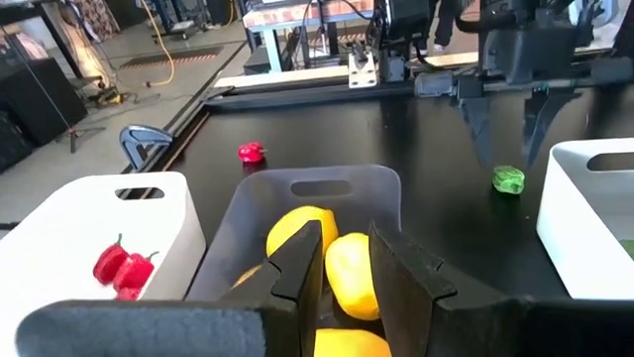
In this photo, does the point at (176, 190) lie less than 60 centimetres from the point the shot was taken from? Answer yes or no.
Yes
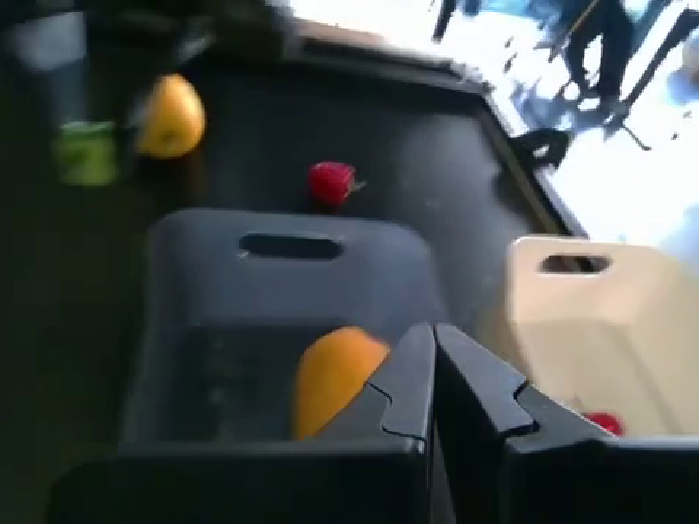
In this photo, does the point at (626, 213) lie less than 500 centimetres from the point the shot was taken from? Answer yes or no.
Yes
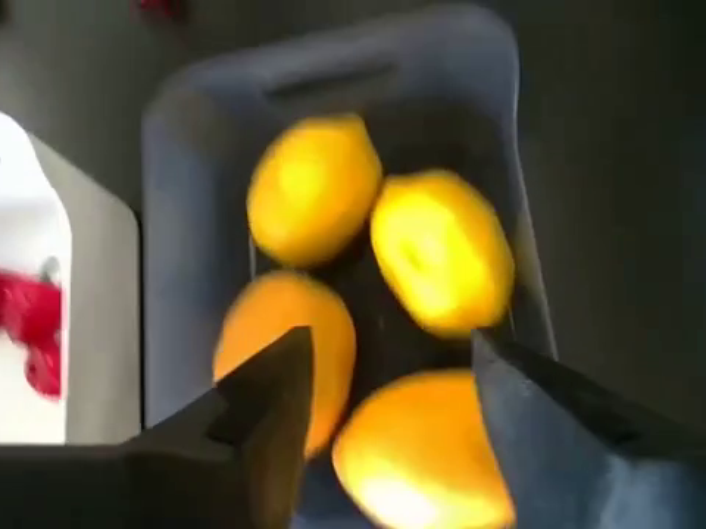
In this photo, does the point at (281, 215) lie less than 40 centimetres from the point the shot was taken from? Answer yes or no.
Yes
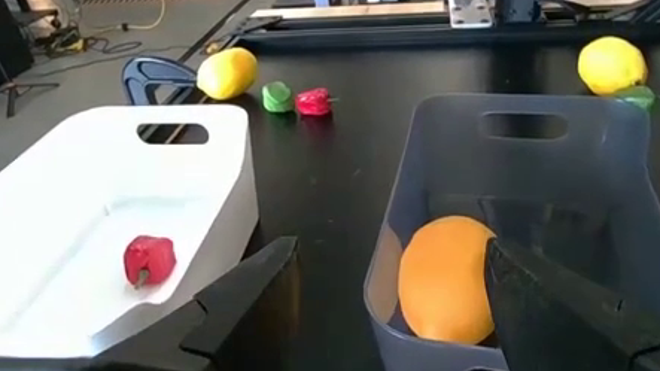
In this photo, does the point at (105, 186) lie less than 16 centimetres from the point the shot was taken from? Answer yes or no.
No
